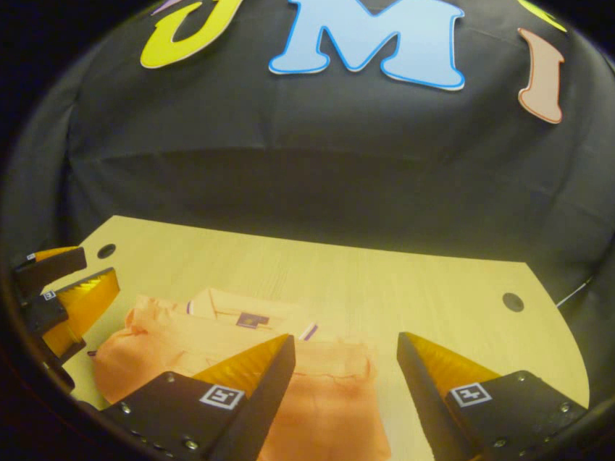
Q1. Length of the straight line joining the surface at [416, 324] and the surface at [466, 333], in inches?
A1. Straight line: 3.3 inches.

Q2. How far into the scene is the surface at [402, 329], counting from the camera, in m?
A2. The camera is 0.266 metres from the surface at [402, 329].

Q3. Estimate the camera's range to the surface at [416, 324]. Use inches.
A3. Roughly 10.7 inches.

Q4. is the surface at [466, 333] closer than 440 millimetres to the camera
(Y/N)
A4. Y.

